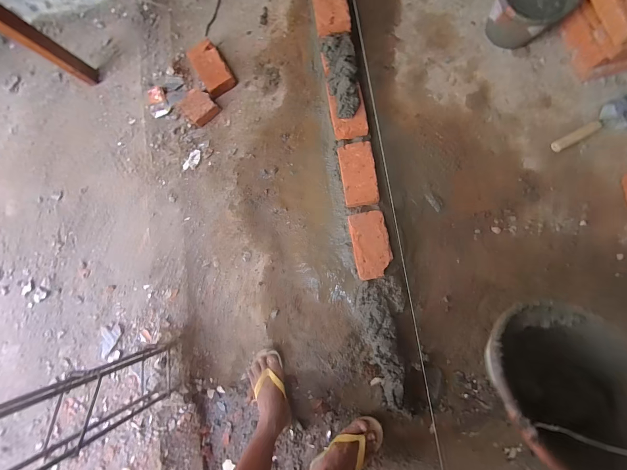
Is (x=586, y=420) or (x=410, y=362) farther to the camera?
(x=410, y=362)

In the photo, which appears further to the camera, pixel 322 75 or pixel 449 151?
pixel 322 75

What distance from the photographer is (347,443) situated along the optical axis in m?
0.77

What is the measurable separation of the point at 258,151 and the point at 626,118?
3.675 feet

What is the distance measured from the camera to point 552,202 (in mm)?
827

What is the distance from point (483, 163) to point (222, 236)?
2.865ft

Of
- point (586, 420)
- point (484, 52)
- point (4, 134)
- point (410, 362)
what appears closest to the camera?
point (586, 420)

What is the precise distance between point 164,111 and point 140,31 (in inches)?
13.98

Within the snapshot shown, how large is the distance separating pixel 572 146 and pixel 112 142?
1.50 metres

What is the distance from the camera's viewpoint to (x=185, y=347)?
0.85 metres

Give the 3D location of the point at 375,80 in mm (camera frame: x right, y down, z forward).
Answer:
(214, -534, 961)

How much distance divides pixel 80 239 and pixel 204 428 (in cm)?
75.5

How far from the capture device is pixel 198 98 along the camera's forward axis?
3.208 feet

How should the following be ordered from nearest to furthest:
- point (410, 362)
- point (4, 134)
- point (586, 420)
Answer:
point (586, 420), point (410, 362), point (4, 134)

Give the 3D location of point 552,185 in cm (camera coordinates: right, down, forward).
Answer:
(71.9, -14.8, 83.5)

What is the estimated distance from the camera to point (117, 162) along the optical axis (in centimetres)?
98.9

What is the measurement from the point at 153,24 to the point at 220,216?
80.5 cm

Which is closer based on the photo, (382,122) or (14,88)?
(382,122)

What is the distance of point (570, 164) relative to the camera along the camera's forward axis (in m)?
0.83

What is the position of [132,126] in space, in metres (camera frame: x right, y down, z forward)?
(-0.654, -0.393, 1.003)

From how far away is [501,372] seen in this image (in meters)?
0.42

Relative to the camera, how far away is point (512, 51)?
0.89 m

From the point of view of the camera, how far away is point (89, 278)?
0.94 m
